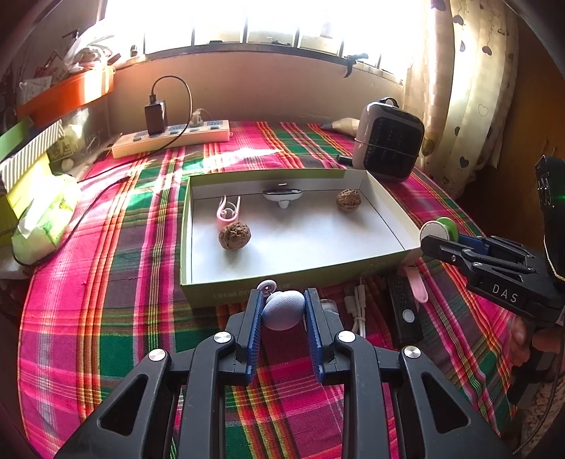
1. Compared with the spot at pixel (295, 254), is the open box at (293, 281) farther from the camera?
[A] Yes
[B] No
B
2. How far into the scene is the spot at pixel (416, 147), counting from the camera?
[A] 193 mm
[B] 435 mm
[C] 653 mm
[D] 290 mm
D
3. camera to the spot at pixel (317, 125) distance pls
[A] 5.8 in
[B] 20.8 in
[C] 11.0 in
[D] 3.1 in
B
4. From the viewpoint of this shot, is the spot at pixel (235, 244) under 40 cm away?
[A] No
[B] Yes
B
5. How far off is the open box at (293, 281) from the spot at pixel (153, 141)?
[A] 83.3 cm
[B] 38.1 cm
B
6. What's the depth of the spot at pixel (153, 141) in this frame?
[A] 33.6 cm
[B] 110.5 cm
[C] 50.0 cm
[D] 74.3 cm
A
